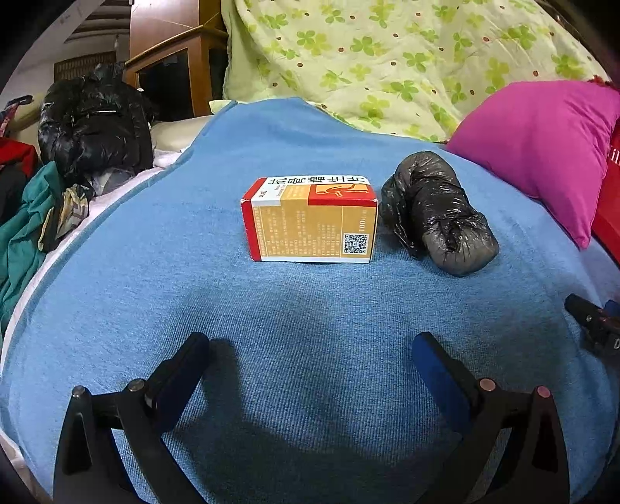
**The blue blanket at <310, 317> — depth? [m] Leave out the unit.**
0.123

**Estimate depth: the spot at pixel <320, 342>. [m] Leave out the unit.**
0.112

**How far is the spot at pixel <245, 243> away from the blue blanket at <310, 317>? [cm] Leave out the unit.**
8.4

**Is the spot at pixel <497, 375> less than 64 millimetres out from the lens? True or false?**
False

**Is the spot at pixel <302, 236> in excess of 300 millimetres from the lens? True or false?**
False

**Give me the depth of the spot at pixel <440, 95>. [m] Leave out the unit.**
0.594

